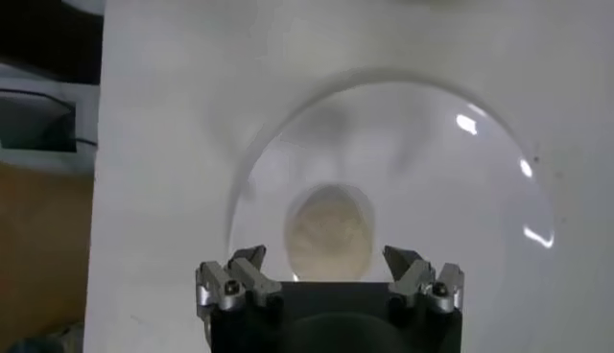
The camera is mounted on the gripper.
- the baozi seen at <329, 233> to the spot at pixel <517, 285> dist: 20.6cm
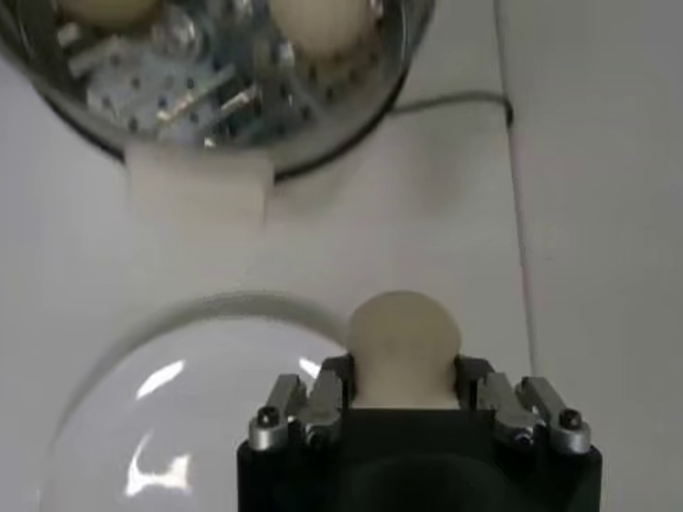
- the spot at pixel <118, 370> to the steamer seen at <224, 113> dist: 24.7cm
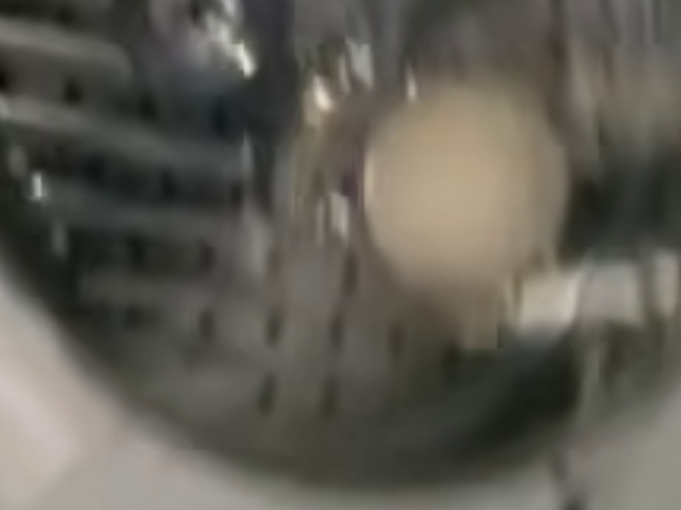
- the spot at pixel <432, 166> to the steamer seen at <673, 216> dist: 9.1cm
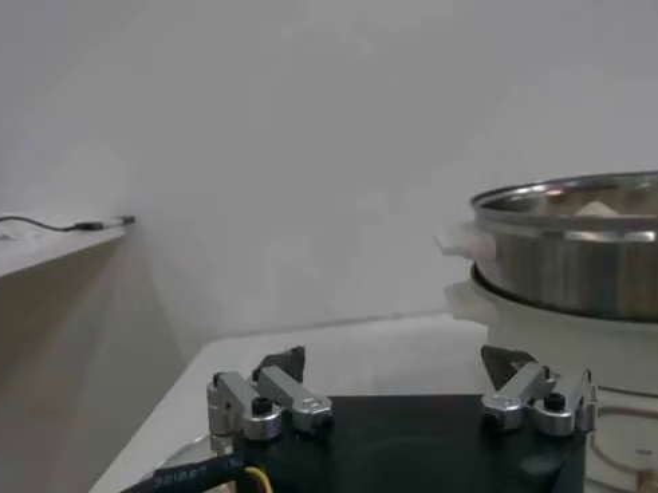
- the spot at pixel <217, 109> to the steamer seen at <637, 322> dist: 61.7cm
